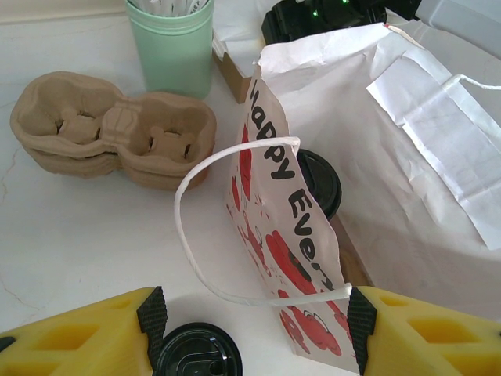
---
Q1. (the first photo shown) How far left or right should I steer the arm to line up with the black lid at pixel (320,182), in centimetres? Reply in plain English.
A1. 6.6cm to the right.

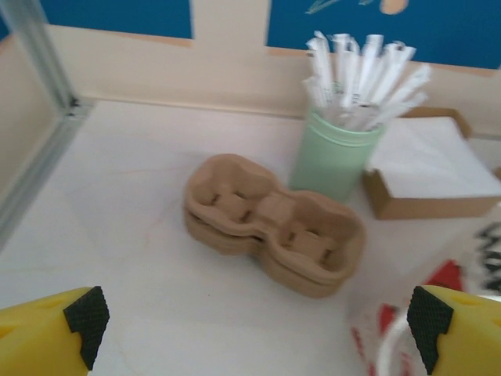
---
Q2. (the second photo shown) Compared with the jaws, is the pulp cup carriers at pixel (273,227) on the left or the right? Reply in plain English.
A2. Looks like right.

